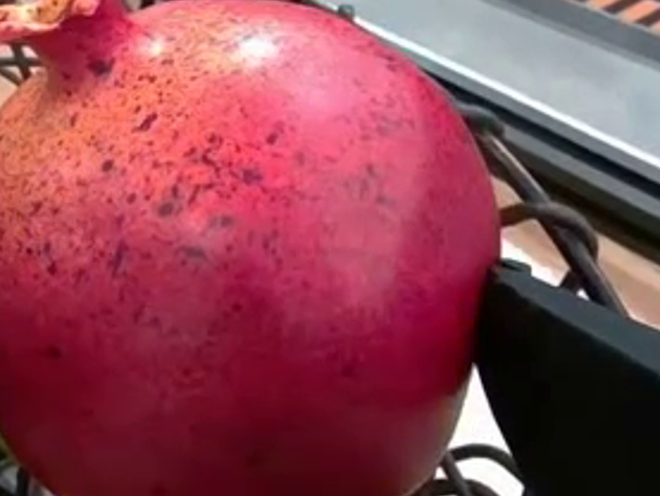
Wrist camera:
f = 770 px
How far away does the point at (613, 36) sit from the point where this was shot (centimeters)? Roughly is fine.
151 cm

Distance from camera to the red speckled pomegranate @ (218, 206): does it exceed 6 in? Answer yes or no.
No

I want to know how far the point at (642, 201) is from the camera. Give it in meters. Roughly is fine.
0.26 m

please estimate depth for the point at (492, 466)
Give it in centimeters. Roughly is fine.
22 cm

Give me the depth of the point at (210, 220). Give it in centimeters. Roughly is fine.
8 cm

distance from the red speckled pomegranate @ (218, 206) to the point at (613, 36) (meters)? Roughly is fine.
1.57 m

